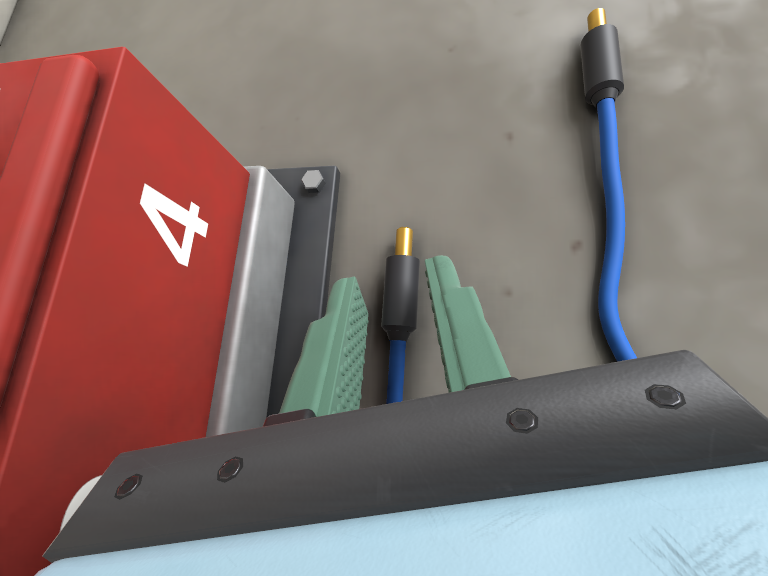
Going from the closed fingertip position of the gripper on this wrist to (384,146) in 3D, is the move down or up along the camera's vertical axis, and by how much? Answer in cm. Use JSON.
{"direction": "up", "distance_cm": 7.7}

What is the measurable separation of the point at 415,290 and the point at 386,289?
0.043ft

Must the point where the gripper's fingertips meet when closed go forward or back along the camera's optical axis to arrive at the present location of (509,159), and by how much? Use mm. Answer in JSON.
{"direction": "forward", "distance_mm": 28}

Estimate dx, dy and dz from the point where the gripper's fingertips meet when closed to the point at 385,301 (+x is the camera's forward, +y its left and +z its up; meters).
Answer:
(0.008, 0.004, -0.006)

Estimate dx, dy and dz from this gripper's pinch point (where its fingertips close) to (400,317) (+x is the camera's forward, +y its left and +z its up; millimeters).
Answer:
(2, -2, -13)

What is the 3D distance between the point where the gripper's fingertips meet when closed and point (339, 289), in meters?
0.03

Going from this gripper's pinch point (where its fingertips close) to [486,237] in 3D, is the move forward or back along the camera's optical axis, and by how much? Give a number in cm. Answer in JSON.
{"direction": "forward", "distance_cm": 2.0}

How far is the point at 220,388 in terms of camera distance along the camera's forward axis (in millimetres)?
134

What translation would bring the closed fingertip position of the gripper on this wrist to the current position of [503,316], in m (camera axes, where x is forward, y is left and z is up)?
(0.010, -0.050, -0.013)

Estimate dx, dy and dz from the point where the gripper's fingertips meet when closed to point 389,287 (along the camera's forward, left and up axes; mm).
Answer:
(8, 2, 0)

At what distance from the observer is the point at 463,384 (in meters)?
0.08

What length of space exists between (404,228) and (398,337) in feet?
0.17

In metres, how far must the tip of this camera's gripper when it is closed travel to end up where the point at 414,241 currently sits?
0.04

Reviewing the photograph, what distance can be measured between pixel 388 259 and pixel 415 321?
0.03m

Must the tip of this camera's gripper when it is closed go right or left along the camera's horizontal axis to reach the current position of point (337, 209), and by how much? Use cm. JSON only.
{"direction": "left", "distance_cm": 3.0}

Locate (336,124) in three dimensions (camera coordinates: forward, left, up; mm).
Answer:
(206, 27, 94)

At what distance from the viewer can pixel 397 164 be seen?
0.19 metres

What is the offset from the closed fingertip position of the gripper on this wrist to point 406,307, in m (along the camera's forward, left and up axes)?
(0.004, -0.005, -0.009)

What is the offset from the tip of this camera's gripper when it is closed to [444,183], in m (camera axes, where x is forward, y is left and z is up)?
(0.031, -0.026, 0.054)

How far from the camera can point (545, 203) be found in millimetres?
172
